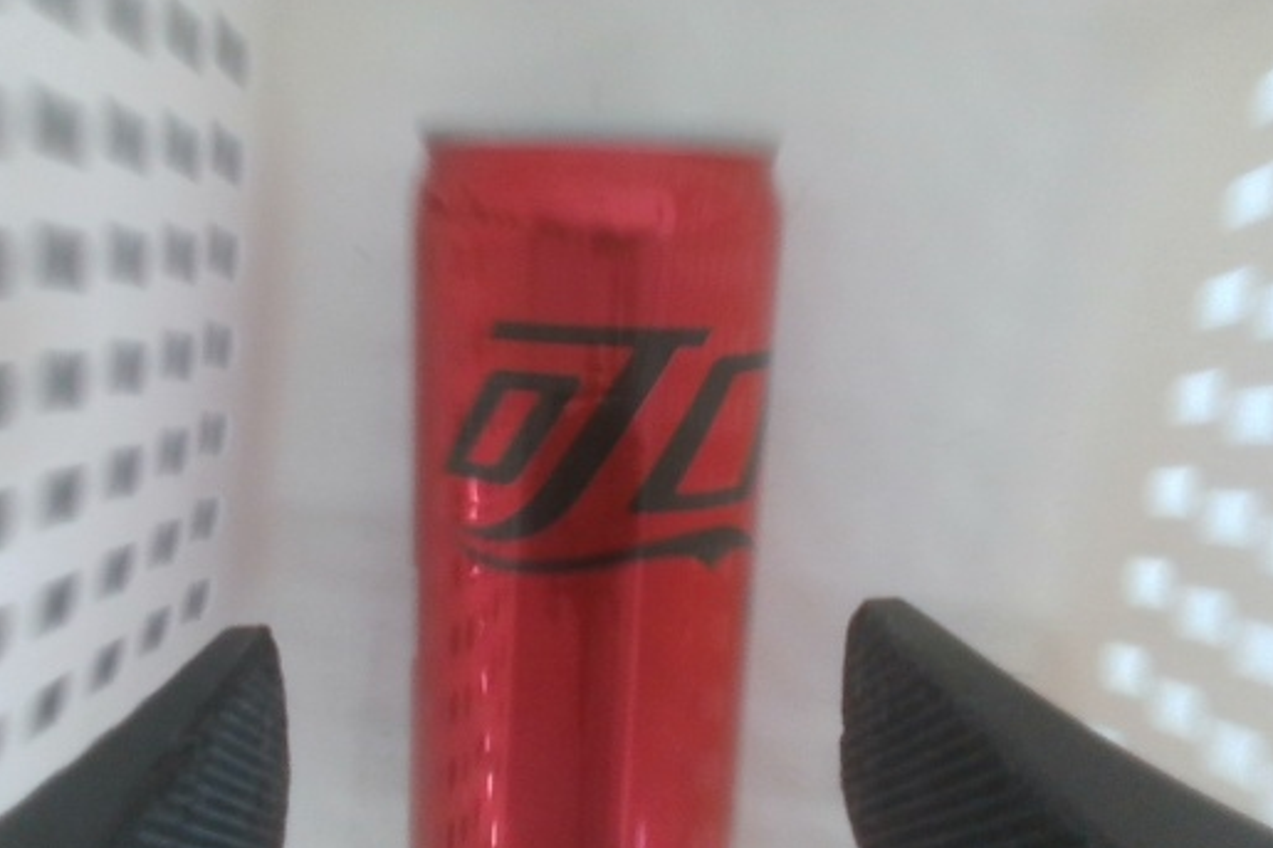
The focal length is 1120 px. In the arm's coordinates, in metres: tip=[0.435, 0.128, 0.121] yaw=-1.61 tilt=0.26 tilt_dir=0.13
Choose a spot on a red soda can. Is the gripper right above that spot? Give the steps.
Red soda can: pixel (594, 488)
Where the gripper would land: (578, 590)
Offset right in the image ≈ 0.002 m
Offset up in the image ≈ 0.015 m
Image right, in the arm's axes = (cos(yaw), sin(yaw)) = (cos(-1.61), sin(-1.61)) = (-0.039, -0.999)
Image up, in the arm's axes = (-sin(yaw), cos(yaw)) = (0.999, -0.039)
Move = offset right * image right + offset up * image up = 0.002 * (-0.039, -0.999) + 0.015 * (0.999, -0.039) = (0.015, -0.003) m
New position = tip + move = (0.435, 0.128) + (0.015, -0.003) = (0.450, 0.125) m
Distance to move = sqrt(0.015^2 + (-0.003)^2) = 0.015 m
Lined up (within 0.02 m)? 0.015 < 0.02, so yes
